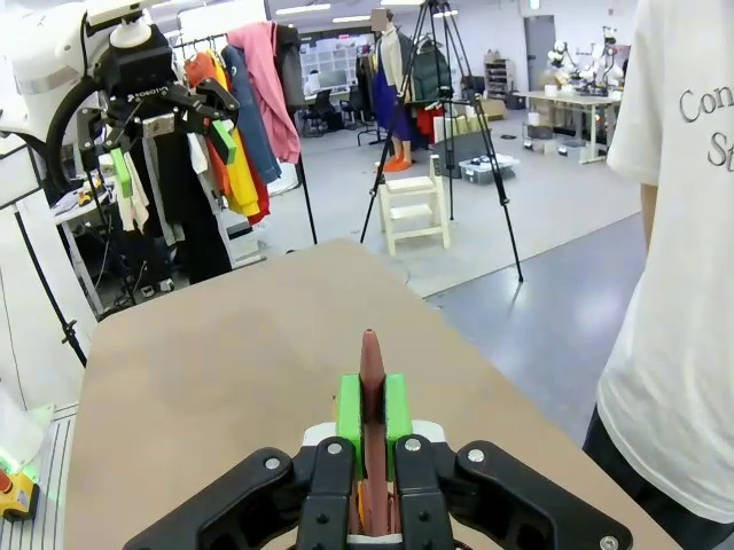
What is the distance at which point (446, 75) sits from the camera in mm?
3781

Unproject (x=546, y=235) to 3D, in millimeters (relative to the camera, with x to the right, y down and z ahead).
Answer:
(1282, -363, 2791)

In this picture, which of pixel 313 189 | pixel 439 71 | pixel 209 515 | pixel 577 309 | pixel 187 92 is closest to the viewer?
pixel 209 515

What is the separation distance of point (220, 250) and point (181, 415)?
1.497 m

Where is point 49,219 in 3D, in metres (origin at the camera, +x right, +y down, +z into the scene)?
(-1.442, -0.303, 1.488)

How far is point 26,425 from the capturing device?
0.615m

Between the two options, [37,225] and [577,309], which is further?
[577,309]

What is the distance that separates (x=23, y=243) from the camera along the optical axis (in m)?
1.328

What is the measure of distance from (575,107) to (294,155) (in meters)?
4.249

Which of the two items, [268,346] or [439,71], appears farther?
[439,71]

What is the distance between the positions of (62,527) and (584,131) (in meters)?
5.840

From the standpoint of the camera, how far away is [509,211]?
3223mm

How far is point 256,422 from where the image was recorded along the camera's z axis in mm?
496

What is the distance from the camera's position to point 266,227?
3487 mm

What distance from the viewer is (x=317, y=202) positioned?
3791mm

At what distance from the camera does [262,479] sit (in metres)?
0.095

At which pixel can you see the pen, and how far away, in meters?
(369, 378), 0.140 meters

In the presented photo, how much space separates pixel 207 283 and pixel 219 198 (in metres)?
1.124
